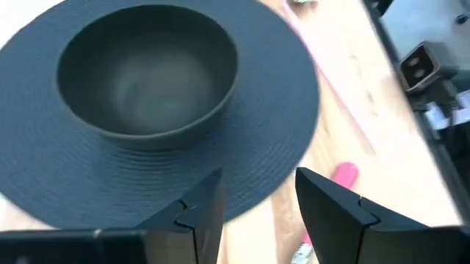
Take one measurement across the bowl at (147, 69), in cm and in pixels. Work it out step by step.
Physical span ~ 14.4 cm
Edge pixels: (56, 77), (235, 77)
Span in pixels = 235 - 56 = 179 px
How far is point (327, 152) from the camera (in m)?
0.253
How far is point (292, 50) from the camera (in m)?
0.317
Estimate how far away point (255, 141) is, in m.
0.250
